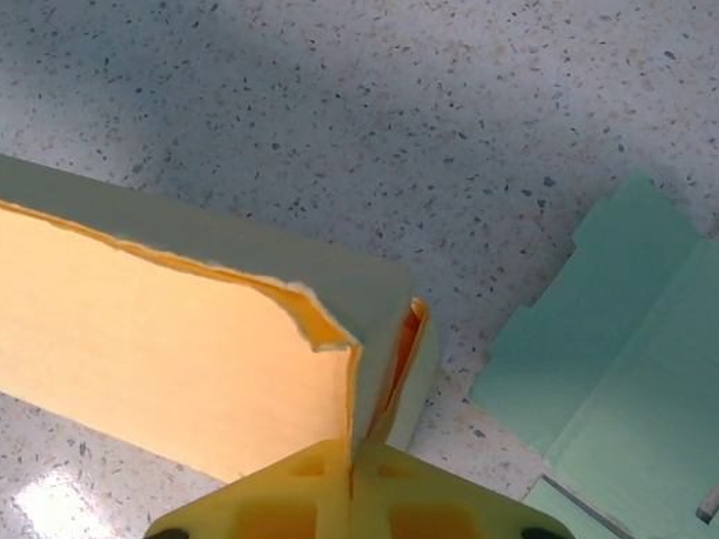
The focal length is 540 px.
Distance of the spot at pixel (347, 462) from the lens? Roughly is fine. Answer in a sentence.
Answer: In camera coordinates, the spot at pixel (347, 462) has a depth of 81 mm.
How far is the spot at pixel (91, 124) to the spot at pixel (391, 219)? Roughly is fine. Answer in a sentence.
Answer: The real-world distance between the spot at pixel (91, 124) and the spot at pixel (391, 219) is approximately 147 mm.
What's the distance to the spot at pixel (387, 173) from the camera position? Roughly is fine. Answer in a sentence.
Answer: In this image, the depth of the spot at pixel (387, 173) is roughly 215 mm.
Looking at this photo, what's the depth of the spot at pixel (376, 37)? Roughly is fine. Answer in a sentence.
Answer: By my estimate, the spot at pixel (376, 37) is 231 mm from the camera.
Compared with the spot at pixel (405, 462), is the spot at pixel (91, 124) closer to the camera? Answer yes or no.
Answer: No
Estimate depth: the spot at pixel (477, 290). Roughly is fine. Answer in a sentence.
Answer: The camera's distance to the spot at pixel (477, 290) comes out to 199 mm.
